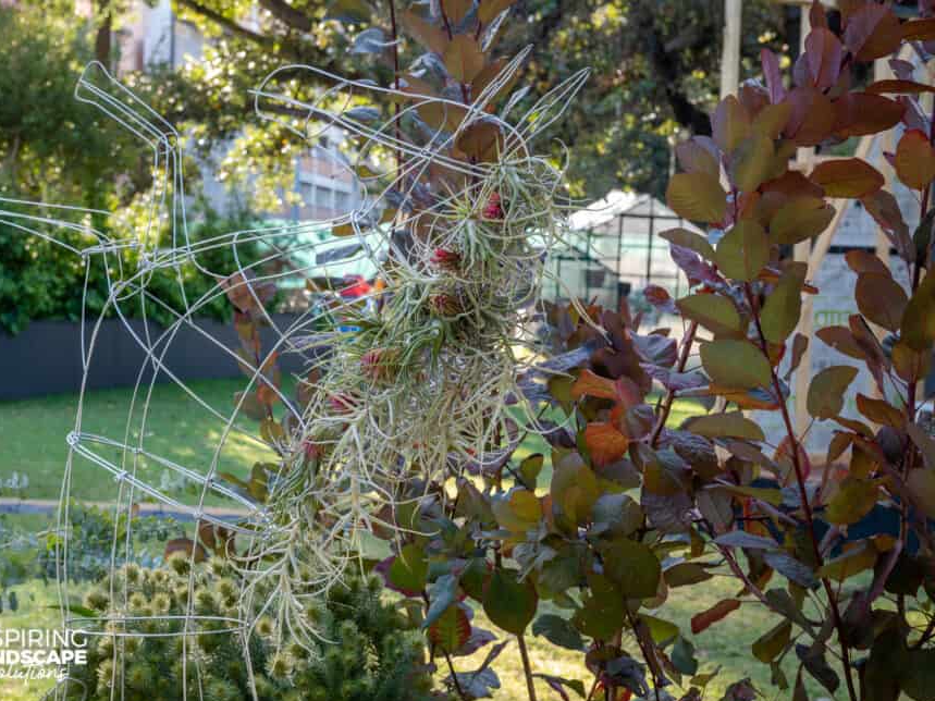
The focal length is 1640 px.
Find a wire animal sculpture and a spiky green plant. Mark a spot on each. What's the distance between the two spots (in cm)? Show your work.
Wire animal sculpture: at (356, 351), depth ≈ 199.3 cm
Spiky green plant: at (213, 666), depth ≈ 234.4 cm
Gap in the image plane ≈ 49.4 cm
Depth gap = 234.4 - 199.3 = 35.1 cm
Total distance = sqrt(gap in the image plane^2 + depth gap^2) = sqrt(49.4^2 + 35.1^2) = 60.6 cm
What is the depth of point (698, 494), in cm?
211.0
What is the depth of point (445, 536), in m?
2.21
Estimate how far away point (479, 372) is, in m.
1.97
